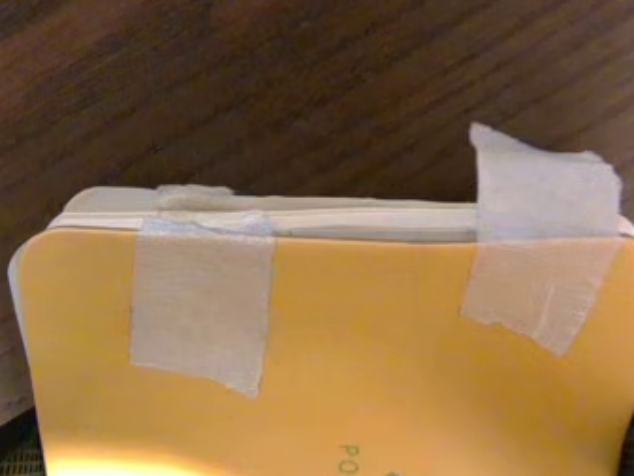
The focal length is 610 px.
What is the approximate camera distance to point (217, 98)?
8.6 cm

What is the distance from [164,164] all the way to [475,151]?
4.5 centimetres

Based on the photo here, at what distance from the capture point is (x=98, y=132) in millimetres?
88

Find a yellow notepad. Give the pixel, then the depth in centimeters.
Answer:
(347, 411), 7.7 centimeters

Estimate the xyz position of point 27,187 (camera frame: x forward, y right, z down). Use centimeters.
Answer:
(9.0, -4.2, -0.7)

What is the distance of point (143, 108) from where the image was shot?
8.6cm

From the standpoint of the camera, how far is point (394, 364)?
0.07 meters

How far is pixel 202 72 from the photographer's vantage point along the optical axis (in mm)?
85

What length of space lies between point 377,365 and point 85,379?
37mm

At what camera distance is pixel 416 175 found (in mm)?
88

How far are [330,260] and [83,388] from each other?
0.04 metres

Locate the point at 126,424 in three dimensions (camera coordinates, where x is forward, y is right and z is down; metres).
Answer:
(0.079, -0.024, 0.024)

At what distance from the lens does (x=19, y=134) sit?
0.09 metres

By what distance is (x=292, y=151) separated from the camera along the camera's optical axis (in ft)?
0.29

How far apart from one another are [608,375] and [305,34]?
60mm
